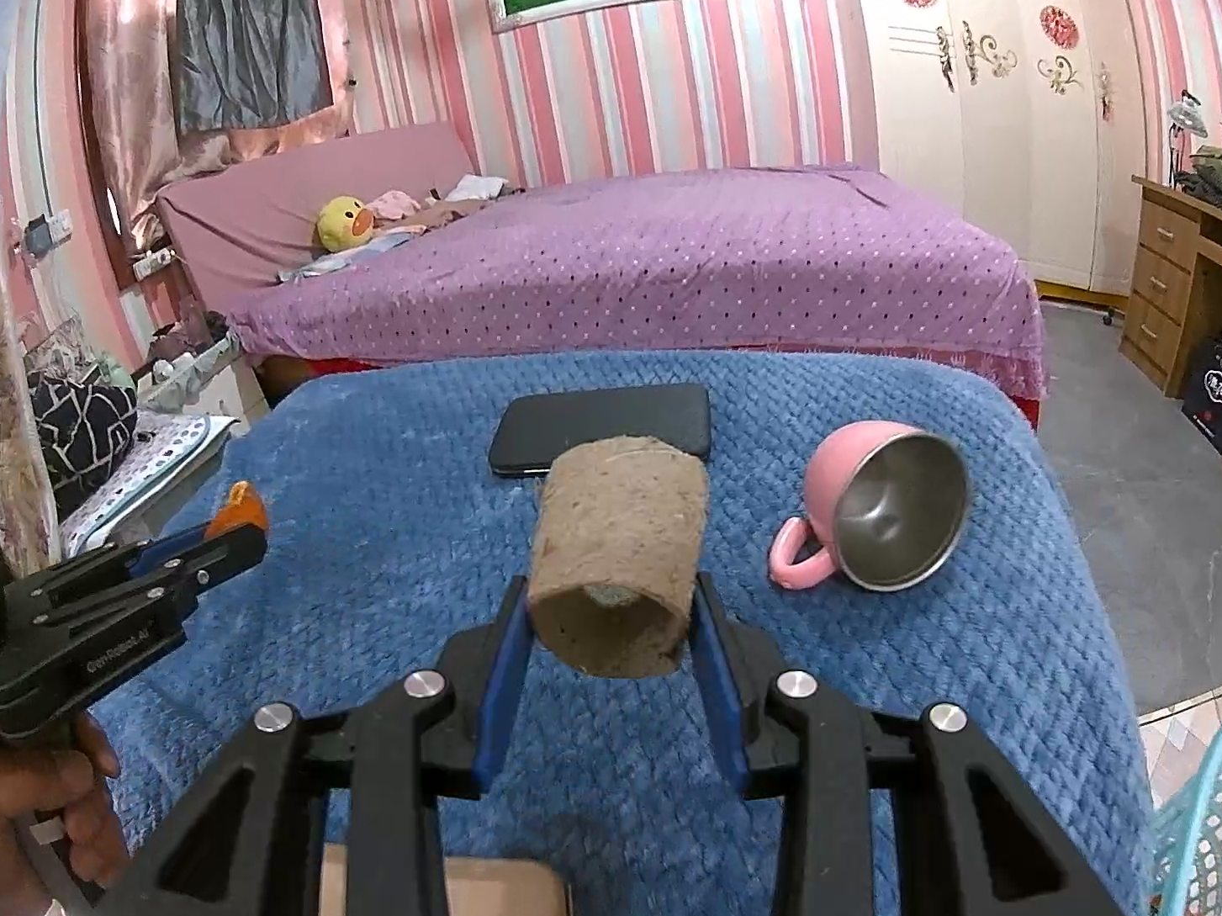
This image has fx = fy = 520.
depth from camera for the cardboard tube
Answer: About 4.2 inches
To grasp the cardboard tube, what opening width is needed?
Answer: About 1.6 inches
how big is the cardboard tube lengthwise
Answer: About 2.5 inches
